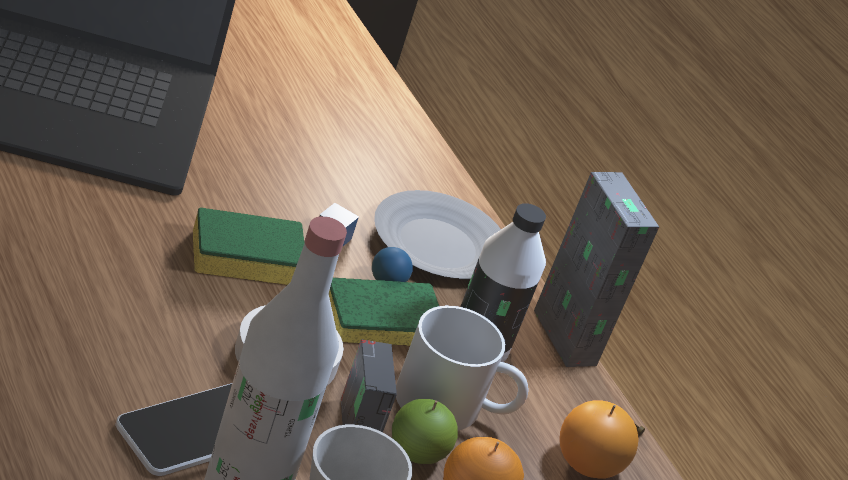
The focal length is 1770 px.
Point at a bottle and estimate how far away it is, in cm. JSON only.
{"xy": [508, 273], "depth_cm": 172.9}
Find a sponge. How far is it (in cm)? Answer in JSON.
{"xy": [379, 309], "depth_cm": 178.1}
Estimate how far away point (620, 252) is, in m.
1.745
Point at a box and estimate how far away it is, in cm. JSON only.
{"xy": [595, 268], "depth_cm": 177.9}
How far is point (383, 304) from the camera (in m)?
1.789
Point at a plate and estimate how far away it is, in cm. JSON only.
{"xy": [435, 231], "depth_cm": 195.1}
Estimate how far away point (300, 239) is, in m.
1.825
